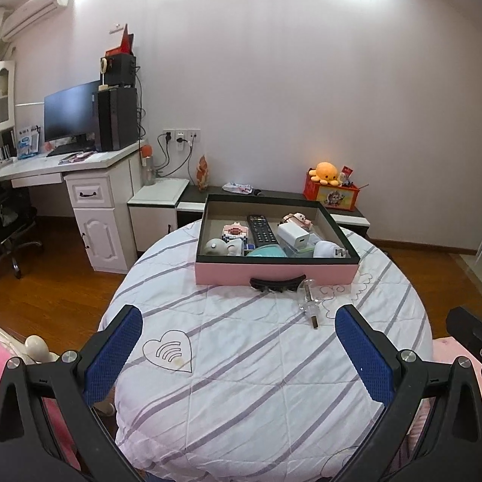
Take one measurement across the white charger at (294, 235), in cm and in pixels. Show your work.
True size ≈ 6.2 cm
Edge pixels: (279, 225), (306, 243)
Size in the image = √((306 − 279)² + (243 − 225)²) = 32 px
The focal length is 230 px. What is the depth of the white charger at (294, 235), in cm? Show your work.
Distance from the camera = focal length × true size / size in the image = 230 × 6.2 / 32 = 44.6 cm
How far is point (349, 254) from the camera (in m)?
0.41
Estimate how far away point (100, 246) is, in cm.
124.0
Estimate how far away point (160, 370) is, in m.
0.24
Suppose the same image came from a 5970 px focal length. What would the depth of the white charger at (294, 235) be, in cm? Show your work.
Distance from the camera = focal length × true size / size in the image = 5970 × 6.2 / 32 = 1156.7 cm
